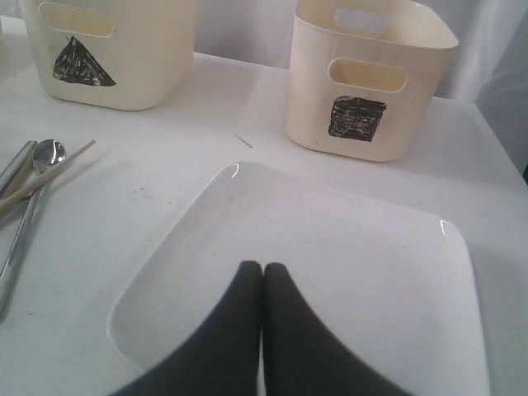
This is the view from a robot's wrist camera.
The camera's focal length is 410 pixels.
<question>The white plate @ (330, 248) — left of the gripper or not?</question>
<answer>nope</answer>
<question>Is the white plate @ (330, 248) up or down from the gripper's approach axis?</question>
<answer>down</answer>
